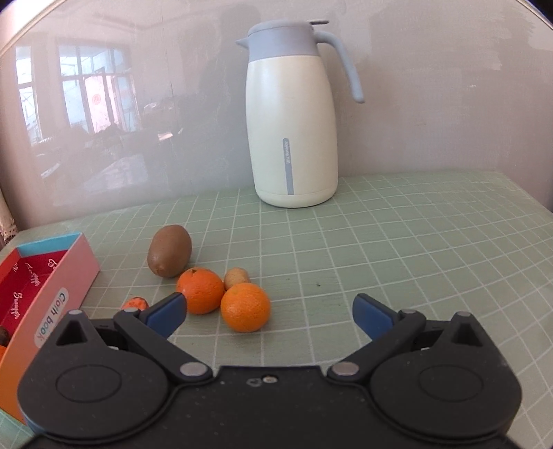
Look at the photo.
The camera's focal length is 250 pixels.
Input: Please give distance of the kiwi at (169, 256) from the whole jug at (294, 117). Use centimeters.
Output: Approx. 21.2 cm
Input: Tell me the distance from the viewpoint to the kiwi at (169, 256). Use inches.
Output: Approx. 9.3 in
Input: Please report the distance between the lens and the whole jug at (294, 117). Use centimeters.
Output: Approx. 28.8 cm
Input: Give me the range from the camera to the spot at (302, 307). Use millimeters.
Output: Approx. 206 mm
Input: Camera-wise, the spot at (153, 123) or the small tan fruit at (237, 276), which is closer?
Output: The small tan fruit at (237, 276)
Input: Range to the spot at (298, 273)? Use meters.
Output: Approx. 0.242 m
